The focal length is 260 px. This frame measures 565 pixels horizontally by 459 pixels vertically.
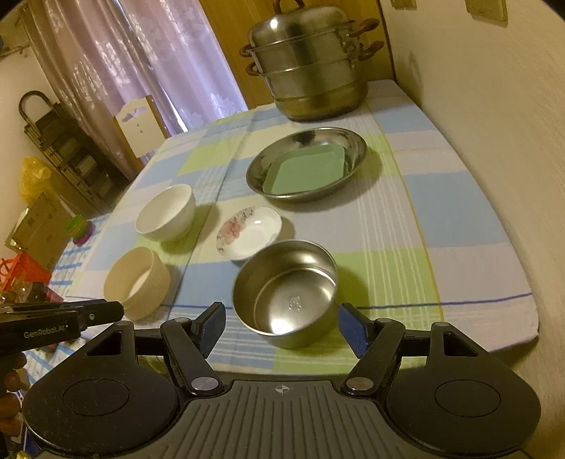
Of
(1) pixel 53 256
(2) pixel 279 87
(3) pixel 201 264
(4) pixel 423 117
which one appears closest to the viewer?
(3) pixel 201 264

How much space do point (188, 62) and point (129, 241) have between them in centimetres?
152.4

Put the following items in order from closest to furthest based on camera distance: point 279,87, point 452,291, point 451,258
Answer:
point 452,291
point 451,258
point 279,87

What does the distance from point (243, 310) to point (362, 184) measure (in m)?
0.262

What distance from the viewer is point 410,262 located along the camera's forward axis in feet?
0.919

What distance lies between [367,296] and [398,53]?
27.47 inches

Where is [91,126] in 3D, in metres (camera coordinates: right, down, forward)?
(-1.734, -1.087, 1.773)

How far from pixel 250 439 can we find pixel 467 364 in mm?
62

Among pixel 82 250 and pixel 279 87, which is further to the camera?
pixel 82 250

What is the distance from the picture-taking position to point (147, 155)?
1812mm

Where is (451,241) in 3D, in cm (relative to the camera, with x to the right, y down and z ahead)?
(20.8, -0.4, 27.5)

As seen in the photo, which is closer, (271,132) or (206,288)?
(206,288)

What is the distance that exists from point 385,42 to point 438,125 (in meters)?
0.390

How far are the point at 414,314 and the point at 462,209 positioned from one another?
17.3 centimetres

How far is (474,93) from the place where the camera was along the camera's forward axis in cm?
25.2

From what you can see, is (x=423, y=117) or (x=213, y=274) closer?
(x=213, y=274)

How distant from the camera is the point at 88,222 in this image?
131.7cm

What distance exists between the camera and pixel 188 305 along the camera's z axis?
0.350 meters

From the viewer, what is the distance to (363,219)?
347mm

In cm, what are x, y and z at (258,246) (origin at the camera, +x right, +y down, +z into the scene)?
(-3.2, 0.2, 37.6)

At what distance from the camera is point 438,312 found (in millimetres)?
230

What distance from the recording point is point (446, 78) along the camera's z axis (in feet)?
1.081

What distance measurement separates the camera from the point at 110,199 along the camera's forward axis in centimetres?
215.5
